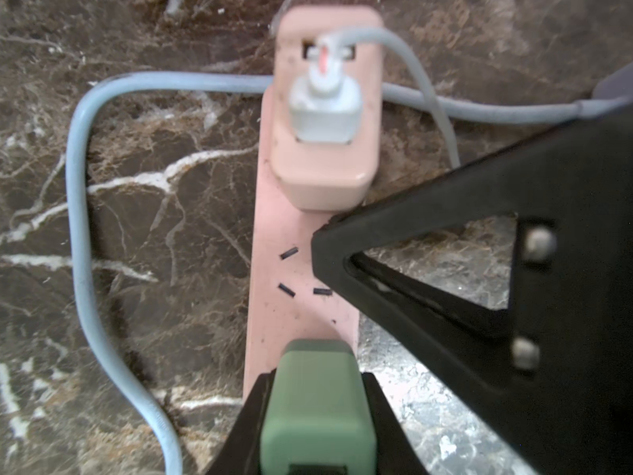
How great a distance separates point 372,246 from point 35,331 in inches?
6.84

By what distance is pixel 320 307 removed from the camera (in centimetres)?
10.2

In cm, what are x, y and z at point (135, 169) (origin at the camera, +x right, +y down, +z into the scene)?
(-9.2, -3.2, 13.4)

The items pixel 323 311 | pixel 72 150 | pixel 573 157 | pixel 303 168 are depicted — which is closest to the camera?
pixel 573 157

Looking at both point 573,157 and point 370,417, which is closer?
point 573,157

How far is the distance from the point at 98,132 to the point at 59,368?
11.4cm

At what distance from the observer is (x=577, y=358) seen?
4.7 centimetres

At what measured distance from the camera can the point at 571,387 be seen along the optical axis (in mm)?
48

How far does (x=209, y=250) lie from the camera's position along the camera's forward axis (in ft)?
0.44

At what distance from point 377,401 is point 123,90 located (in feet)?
0.53

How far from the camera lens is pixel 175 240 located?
0.440 ft

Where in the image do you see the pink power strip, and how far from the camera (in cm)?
(294, 304), 10.3 cm

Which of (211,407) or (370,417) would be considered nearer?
(370,417)

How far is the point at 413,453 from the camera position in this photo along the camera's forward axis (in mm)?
61

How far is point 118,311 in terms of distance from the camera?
134mm

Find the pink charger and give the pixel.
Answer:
[323, 176]

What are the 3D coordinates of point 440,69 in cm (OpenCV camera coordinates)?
(6.3, -7.9, 13.5)

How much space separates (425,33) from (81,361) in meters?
0.23

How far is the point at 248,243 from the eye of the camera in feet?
0.44

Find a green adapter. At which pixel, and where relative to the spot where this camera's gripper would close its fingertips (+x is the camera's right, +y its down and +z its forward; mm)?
(316, 427), offset (1, -13, -39)
